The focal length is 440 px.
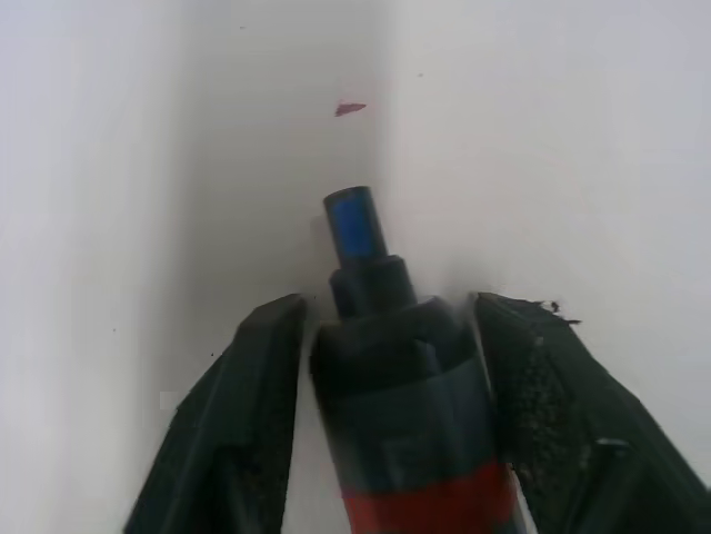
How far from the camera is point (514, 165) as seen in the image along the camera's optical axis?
10.4 centimetres

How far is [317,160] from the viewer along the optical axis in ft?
0.338

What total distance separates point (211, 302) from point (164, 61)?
0.194ft

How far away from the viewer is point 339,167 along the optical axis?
0.103 m

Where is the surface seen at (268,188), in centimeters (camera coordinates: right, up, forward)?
(-2.0, 1.9, 10.3)

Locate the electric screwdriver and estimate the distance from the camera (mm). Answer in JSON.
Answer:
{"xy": [393, 389], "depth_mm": 78}

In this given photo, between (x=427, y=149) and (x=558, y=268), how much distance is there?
0.041m

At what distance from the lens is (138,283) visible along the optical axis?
0.338 feet

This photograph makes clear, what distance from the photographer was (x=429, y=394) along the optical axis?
0.252 feet

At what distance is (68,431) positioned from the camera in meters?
0.102

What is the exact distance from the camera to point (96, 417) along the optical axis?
0.334 ft

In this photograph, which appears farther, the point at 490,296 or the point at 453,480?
the point at 490,296

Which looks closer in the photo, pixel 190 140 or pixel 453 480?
pixel 453 480

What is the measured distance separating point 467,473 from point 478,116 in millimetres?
78

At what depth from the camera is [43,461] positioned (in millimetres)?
101

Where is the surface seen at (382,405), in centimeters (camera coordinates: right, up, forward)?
(0.5, -2.4, 7.8)

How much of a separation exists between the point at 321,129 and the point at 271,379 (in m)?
0.061
